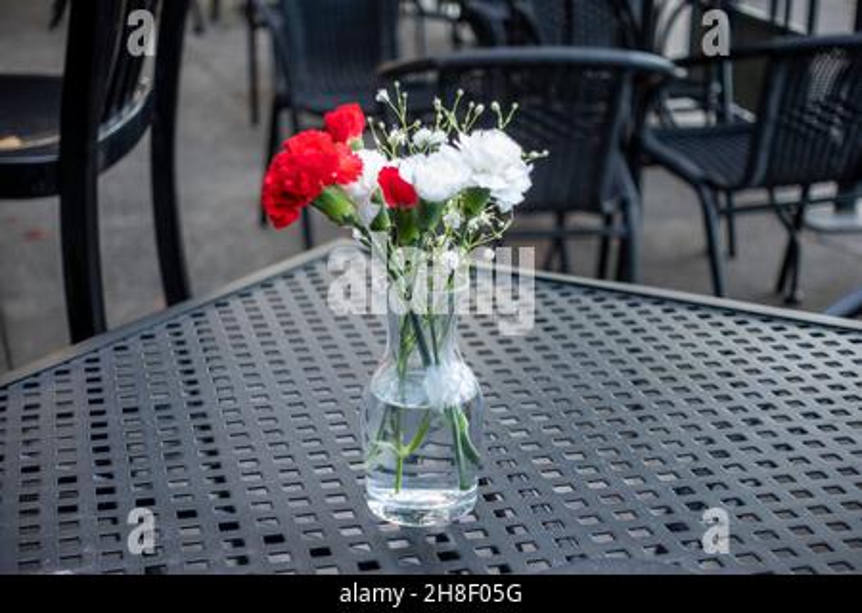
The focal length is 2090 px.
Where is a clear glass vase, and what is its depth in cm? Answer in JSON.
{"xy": [422, 418], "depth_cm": 131.9}
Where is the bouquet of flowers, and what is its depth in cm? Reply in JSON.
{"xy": [412, 234], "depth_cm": 128.3}
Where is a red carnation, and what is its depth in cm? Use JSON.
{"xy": [305, 175], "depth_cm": 125.3}
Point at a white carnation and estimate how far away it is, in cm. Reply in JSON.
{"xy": [497, 165], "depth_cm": 126.0}
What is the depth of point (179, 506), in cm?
135.5
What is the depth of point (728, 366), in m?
1.566
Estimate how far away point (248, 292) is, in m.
1.714
